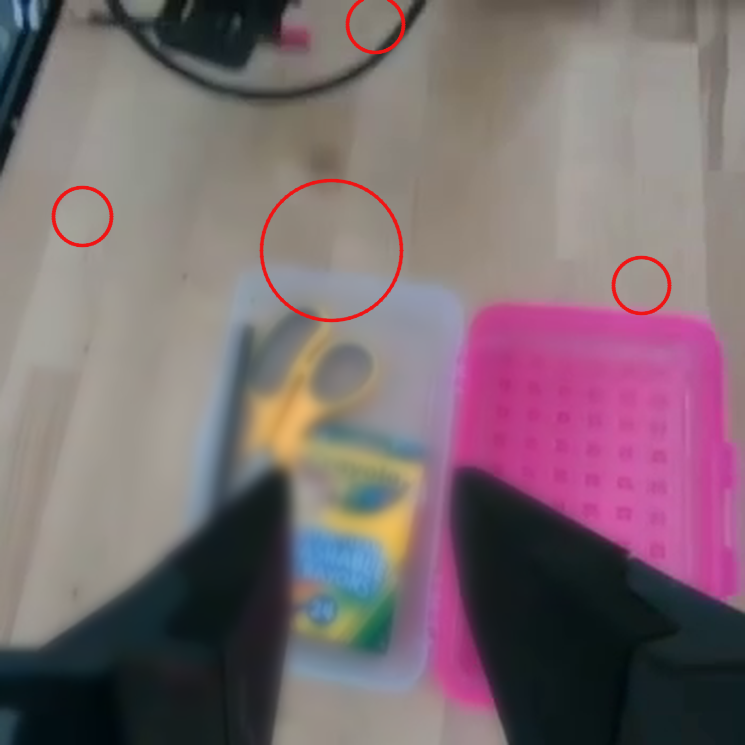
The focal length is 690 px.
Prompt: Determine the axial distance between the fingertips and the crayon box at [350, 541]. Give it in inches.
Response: 8.1 in

